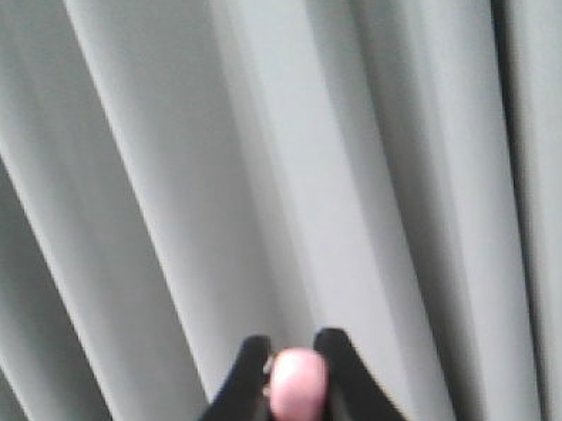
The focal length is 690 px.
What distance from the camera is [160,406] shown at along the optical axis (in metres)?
0.561

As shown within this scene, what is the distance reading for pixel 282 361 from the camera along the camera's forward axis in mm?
96

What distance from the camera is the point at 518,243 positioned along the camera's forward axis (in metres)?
0.425

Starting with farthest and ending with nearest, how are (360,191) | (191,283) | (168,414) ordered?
(168,414)
(191,283)
(360,191)

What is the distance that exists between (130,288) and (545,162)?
0.304 m

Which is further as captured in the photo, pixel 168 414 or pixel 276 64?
pixel 168 414

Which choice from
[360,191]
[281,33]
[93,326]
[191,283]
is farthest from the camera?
[93,326]

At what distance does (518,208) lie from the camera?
417mm

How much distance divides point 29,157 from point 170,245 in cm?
10.7

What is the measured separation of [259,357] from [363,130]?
12.39 inches

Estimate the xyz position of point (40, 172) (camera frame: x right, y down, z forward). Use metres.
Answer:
(-0.159, -0.025, 0.466)

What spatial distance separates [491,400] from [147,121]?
297mm

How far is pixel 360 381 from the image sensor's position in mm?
94

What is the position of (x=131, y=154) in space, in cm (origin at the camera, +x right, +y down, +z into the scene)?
(-9.4, -3.5, 43.9)

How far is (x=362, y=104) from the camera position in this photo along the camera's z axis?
0.400m

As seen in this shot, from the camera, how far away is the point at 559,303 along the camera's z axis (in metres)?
0.431

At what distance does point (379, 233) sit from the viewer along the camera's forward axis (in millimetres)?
437

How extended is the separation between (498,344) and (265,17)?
25.7 cm

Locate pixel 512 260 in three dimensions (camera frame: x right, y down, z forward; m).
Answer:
(0.144, 0.031, 0.429)

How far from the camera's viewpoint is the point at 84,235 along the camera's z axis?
0.494 m

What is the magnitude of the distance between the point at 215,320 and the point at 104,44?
0.205m

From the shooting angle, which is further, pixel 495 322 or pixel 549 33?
pixel 495 322

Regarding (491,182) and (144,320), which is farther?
(144,320)
